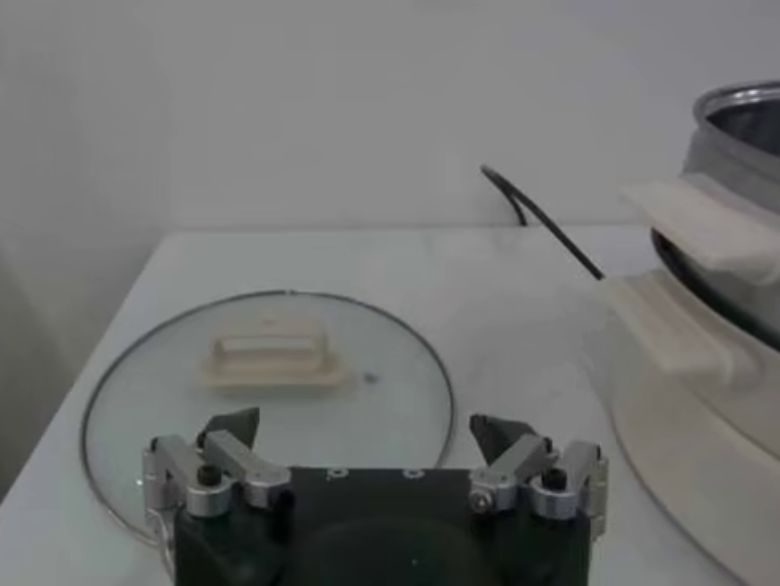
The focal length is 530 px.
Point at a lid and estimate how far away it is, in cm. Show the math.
Pixel: (309, 357)
Endpoints: (82, 449), (436, 354)
Apparent size = √((436 - 82)² + (449 - 354)²) = 367 px
Physical size ≈ 27.9 cm
Depth = focal length · physical size / apparent size = 530 · 27.9 / 367 = 40.3 cm
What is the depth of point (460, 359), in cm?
44.8
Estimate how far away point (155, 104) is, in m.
0.56
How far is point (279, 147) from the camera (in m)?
0.59
